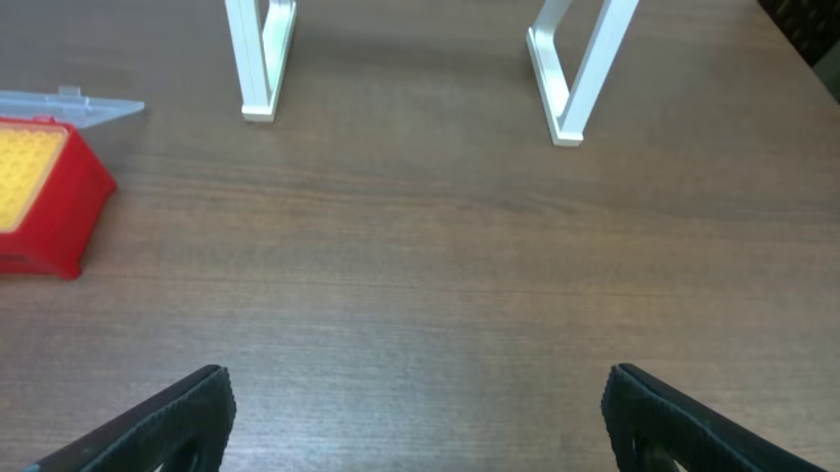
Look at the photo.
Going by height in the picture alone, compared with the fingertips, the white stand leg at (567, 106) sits higher.
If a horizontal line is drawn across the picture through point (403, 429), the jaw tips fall above it.
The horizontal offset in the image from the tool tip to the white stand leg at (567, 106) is 13 centimeters to the right.
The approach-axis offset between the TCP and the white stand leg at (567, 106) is 32 centimeters.
